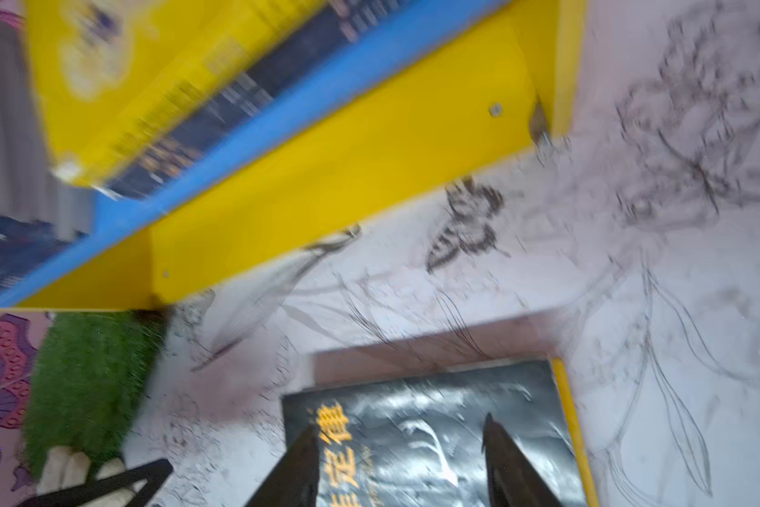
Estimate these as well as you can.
* **the yellow book at (130, 61) offset from gripper (L/R):** left: 4.2 inches
* **the yellow book at (130, 61) along-axis offset from the fingertips:** 3.4 inches
* **up-down alignment to the yellow book at (130, 61), tool frame:** up: 4.0 inches
